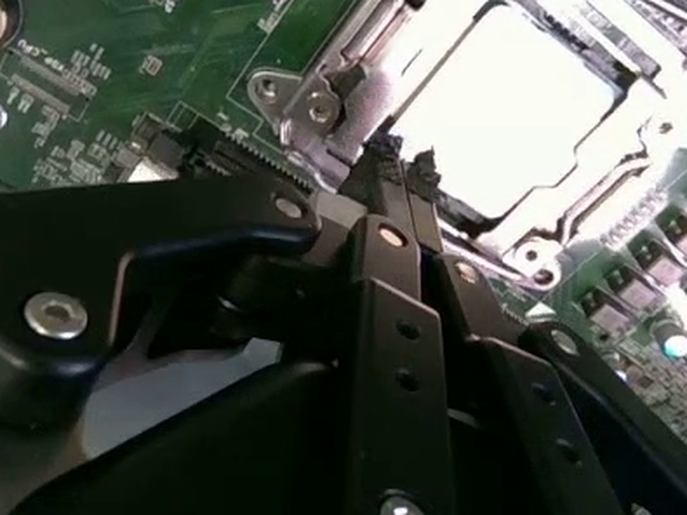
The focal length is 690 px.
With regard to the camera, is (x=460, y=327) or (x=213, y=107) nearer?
(x=460, y=327)

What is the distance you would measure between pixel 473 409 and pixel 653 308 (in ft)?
0.429

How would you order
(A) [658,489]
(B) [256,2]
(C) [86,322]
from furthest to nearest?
(B) [256,2], (A) [658,489], (C) [86,322]

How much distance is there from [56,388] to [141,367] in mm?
27

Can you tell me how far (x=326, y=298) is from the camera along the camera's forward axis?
0.366 ft

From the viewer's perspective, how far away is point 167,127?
0.171 meters

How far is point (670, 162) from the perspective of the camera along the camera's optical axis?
0.584ft

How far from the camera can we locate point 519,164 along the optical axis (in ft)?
0.556

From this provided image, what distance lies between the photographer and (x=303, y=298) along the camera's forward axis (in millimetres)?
111

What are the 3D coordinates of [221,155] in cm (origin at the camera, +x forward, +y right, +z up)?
(17.0, -3.0, 2.5)

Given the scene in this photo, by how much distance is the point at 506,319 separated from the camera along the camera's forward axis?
0.390ft

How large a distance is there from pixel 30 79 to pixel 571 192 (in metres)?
0.137

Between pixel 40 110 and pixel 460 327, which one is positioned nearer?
pixel 460 327

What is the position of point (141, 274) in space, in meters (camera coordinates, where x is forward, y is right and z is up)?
(0.089, -0.026, -0.002)

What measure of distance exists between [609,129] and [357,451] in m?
0.125

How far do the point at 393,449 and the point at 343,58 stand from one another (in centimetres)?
10.7

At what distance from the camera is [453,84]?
0.516 feet

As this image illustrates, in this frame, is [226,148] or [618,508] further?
[226,148]

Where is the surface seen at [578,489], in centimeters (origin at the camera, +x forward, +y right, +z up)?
(7.8, 2.6, -2.6)

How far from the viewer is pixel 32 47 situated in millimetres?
159

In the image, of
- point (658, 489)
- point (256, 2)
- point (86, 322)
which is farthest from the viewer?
point (256, 2)

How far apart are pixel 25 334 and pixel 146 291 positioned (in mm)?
25

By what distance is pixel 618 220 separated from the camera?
0.614ft
